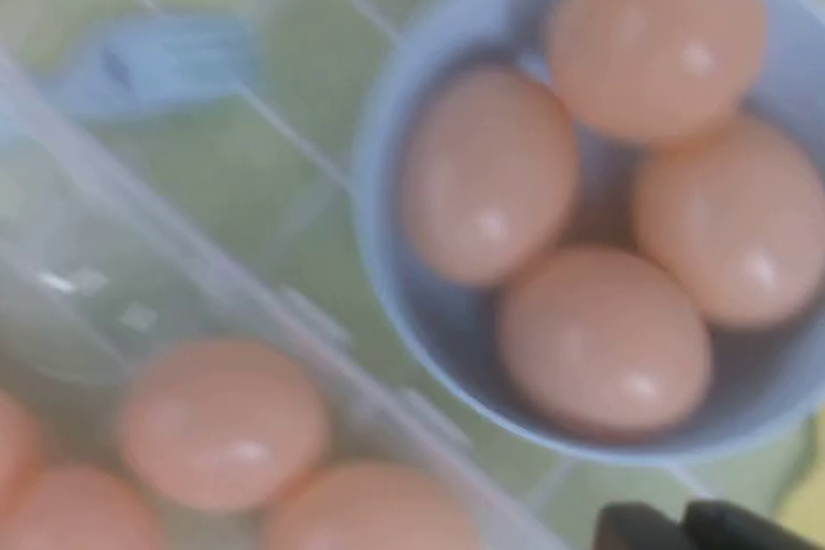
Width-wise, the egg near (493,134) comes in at 5cm.
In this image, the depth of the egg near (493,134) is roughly 28cm.
